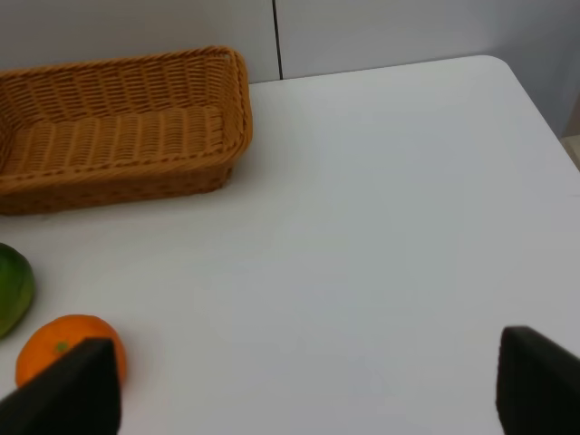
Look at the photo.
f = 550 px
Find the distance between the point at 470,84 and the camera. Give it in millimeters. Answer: around 649 mm
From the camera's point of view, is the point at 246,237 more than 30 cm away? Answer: yes
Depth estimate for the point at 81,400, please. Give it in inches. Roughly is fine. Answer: around 4 in
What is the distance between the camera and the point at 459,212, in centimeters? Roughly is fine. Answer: around 51 cm
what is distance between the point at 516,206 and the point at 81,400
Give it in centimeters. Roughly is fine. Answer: around 48 cm
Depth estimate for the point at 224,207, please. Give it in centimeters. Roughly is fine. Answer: around 53 cm
